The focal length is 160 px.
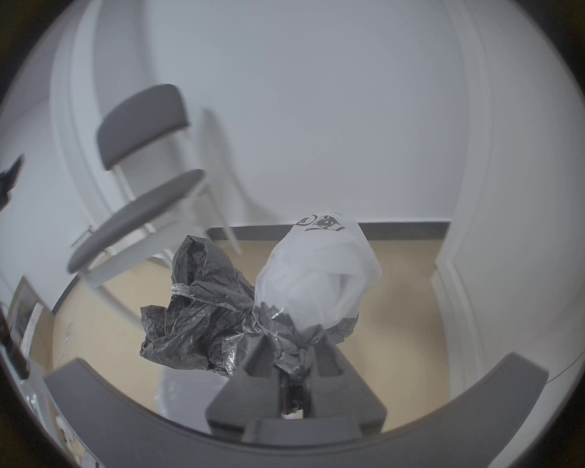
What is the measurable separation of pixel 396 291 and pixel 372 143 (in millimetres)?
471

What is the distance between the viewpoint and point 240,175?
620 millimetres

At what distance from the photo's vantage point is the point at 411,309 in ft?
1.195

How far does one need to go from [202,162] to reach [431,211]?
985 millimetres

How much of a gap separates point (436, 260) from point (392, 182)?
330mm

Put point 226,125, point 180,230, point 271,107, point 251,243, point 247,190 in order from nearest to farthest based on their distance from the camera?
point 180,230 < point 271,107 < point 226,125 < point 247,190 < point 251,243

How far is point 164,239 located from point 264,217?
1.668ft

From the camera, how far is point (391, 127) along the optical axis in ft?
1.197

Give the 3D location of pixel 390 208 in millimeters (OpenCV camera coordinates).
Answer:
(372, -99, 529)

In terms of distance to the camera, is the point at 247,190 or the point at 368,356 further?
the point at 247,190

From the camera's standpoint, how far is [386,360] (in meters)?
0.285

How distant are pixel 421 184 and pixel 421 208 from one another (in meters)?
0.098

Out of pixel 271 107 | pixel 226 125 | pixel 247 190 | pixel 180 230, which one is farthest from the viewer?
pixel 247 190

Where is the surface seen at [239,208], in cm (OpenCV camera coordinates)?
(-25.3, -12.8, 73.2)

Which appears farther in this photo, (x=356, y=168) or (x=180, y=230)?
(x=356, y=168)

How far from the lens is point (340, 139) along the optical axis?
439mm

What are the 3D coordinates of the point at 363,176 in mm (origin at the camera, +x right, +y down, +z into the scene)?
(244, -199, 490)

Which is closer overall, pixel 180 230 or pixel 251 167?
pixel 180 230

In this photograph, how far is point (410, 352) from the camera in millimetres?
278

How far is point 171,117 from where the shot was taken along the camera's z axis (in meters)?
0.368

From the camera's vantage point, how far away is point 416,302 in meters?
0.375

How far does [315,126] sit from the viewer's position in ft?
1.420

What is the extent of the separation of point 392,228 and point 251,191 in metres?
0.612
